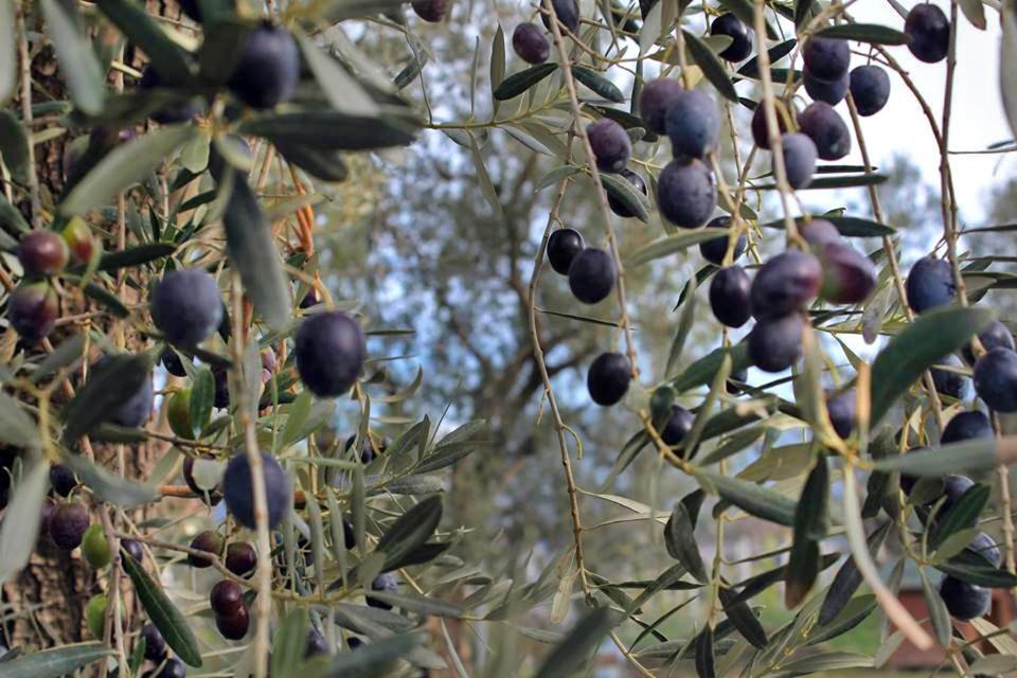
Based on the photo, the length of the dark purple olive at pixel (785, 284) is estimated at 2 centimetres.
To fit around the narrow pointed leaf at pixel (255, 254), the fingers should spread 1 centimetre.
In this image, the depth of the narrow pointed leaf at pixel (255, 254) is roughly 39 centimetres.
